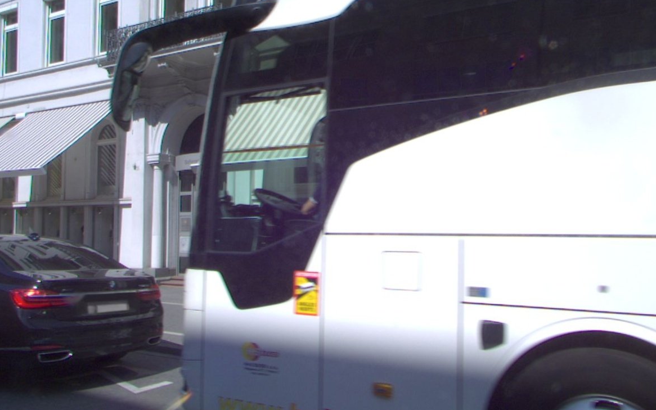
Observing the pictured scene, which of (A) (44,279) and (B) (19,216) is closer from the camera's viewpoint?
(A) (44,279)

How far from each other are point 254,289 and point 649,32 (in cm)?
247

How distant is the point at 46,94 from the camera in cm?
1774

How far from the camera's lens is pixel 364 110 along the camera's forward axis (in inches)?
122

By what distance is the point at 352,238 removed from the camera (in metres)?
3.17

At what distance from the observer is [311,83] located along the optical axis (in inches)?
131

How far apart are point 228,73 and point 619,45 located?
7.78 feet

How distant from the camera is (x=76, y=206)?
17199 mm

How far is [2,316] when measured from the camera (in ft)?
16.9

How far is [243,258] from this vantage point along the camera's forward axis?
3.44m

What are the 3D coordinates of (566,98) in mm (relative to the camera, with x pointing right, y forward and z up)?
(1162, 2655, 500)

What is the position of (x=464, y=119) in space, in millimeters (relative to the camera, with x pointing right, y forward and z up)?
(706, 2832, 423)

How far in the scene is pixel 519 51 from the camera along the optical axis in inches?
106

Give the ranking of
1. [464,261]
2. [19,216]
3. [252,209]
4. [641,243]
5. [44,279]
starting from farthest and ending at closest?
1. [19,216]
2. [44,279]
3. [252,209]
4. [464,261]
5. [641,243]

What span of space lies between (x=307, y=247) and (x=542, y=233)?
1301 mm

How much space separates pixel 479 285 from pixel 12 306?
4.43 m

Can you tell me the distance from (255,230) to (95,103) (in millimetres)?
14490

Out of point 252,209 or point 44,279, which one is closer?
point 252,209

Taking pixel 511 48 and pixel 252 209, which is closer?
pixel 511 48

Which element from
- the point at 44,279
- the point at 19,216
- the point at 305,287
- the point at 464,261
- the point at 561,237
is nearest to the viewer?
the point at 561,237

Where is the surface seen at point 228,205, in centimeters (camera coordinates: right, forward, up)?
(-66, 376, -1)

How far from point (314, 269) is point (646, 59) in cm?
197

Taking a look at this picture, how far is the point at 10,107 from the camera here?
742 inches
